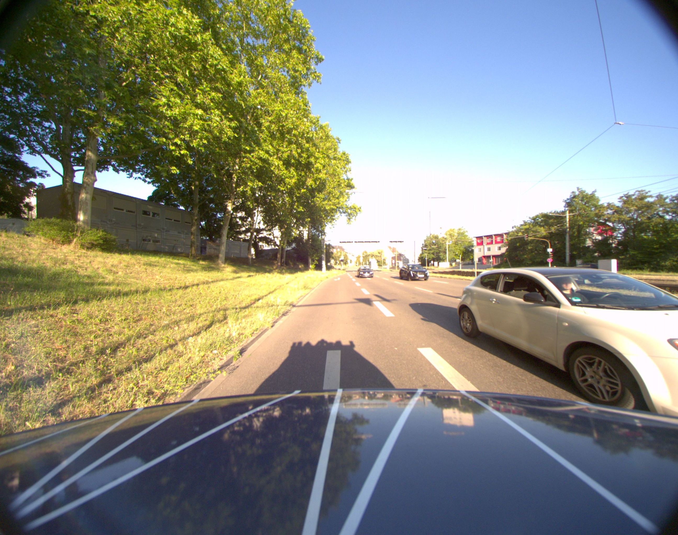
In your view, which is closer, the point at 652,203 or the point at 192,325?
the point at 192,325

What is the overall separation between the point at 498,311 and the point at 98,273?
40.3 feet

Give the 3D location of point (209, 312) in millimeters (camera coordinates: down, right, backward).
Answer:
(1272, -3915, -7129)

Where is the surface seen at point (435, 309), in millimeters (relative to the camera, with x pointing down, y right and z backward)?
(1451, 3545, -8853)

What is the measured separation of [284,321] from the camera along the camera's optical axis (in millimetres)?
7624

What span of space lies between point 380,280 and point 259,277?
12.3 metres

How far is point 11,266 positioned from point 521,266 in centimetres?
6654

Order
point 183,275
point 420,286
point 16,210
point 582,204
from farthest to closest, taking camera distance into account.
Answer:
point 582,204 > point 16,210 > point 420,286 > point 183,275

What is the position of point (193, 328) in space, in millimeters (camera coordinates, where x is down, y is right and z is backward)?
(1493, -3789, -6131)

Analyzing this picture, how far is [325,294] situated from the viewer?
14.5m

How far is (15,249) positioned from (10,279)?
10.4ft

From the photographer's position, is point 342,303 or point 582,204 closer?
point 342,303

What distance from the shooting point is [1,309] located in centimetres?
469

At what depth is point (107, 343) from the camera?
4.47 metres

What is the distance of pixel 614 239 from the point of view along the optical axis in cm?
3849

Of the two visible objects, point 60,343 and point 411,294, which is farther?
point 411,294

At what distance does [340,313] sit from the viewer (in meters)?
8.57

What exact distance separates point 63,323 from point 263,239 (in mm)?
39974

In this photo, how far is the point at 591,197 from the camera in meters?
41.7

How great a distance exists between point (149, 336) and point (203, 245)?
3557cm

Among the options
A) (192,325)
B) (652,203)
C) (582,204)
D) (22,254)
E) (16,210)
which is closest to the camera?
(192,325)

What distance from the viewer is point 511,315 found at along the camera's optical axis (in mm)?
3621

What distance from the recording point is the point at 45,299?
18.1 feet
